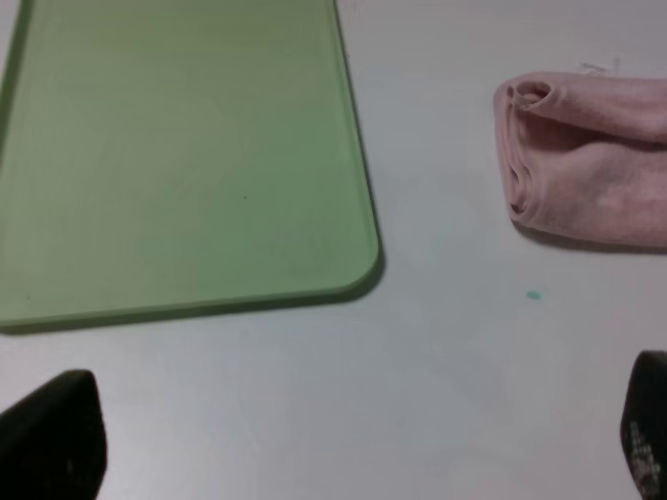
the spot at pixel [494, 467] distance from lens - 0.351 metres.
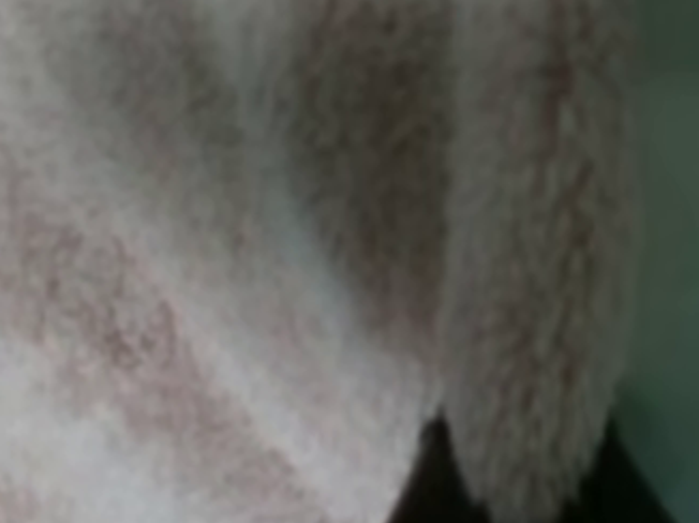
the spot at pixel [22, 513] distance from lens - 0.140 metres.
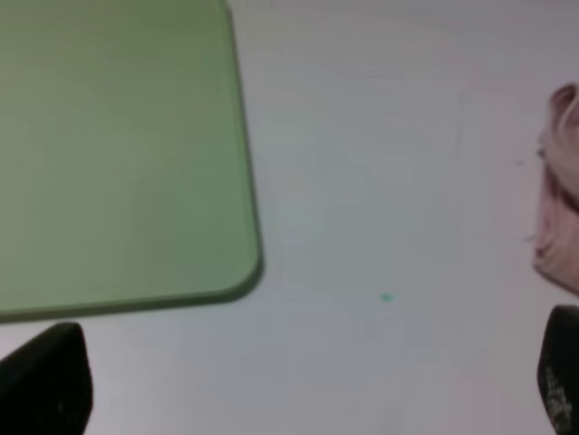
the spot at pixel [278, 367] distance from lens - 0.382 metres.
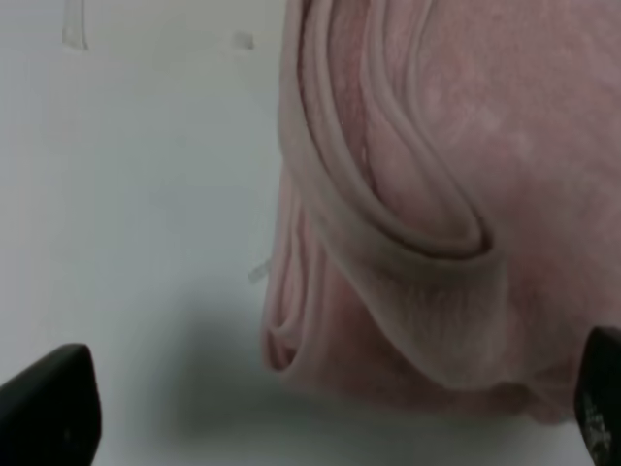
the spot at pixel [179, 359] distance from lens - 0.213 metres.
